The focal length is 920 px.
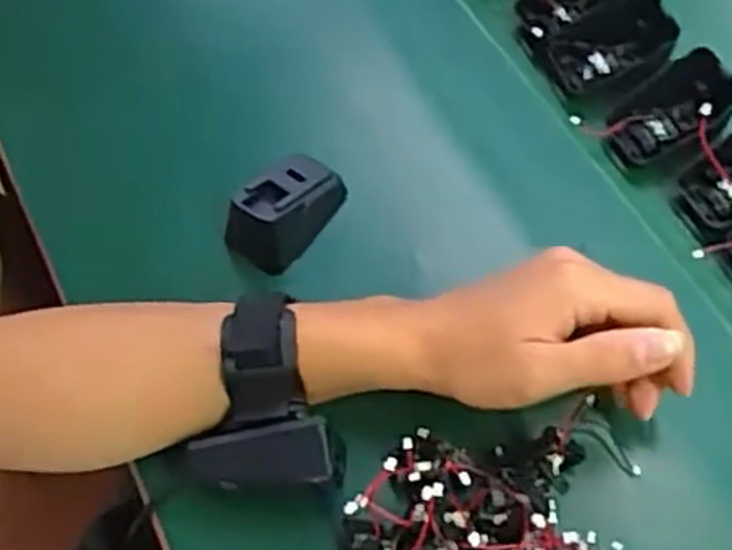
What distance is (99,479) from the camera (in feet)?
3.251

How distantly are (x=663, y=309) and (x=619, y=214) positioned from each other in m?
0.158

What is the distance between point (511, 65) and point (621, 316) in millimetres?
245

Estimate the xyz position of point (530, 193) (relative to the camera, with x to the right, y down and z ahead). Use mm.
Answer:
(106, -53, 597)

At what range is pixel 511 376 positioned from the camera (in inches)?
15.44

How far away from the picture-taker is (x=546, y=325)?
39.5 centimetres

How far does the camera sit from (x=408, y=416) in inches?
17.91

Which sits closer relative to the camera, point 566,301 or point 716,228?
point 566,301

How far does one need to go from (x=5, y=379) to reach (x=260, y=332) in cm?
11.6

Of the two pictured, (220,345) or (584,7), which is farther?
(584,7)

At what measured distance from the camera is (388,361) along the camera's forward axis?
414mm

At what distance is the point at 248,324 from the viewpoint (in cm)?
43.0

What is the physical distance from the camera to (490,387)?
15.62 inches

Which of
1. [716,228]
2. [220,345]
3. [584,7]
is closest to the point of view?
[220,345]

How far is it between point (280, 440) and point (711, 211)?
272 millimetres

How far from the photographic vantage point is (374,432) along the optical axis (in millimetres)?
451

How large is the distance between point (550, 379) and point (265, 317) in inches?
5.26

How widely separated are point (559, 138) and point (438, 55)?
0.116m

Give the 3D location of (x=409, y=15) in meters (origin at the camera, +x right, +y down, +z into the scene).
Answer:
(0.030, -0.180, 0.641)

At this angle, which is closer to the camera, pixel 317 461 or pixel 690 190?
pixel 317 461

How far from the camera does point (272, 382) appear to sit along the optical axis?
0.425m

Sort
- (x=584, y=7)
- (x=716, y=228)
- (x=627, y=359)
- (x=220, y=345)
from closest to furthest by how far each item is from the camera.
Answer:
(x=627, y=359) → (x=220, y=345) → (x=716, y=228) → (x=584, y=7)

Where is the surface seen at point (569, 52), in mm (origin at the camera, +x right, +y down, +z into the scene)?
(125, -136, 569)
